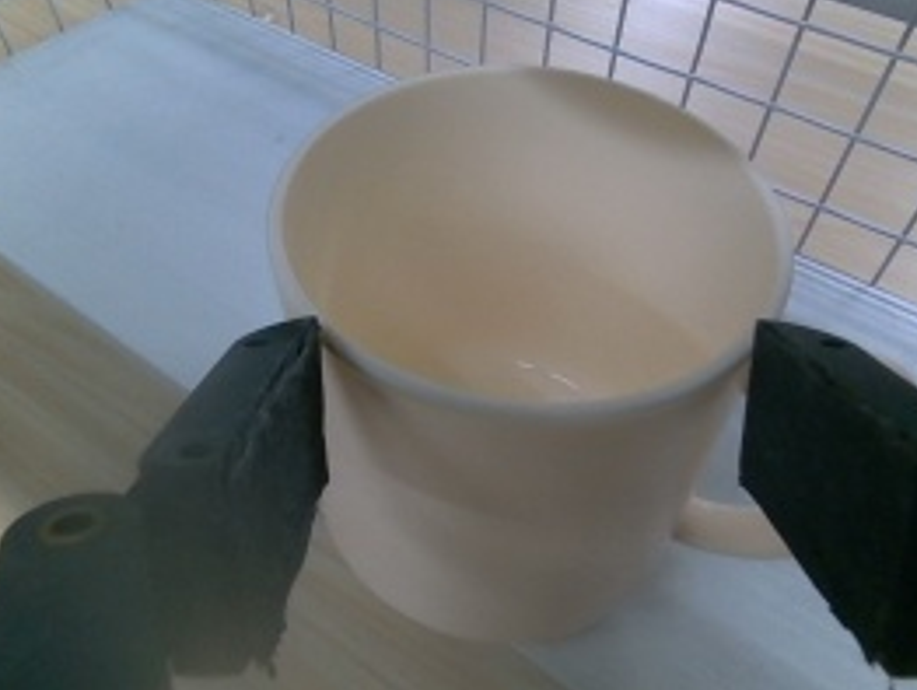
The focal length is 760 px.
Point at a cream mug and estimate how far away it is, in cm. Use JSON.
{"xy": [526, 236], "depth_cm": 18.4}
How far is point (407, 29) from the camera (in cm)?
35.9
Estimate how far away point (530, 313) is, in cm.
19.4
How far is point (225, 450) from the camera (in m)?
0.068
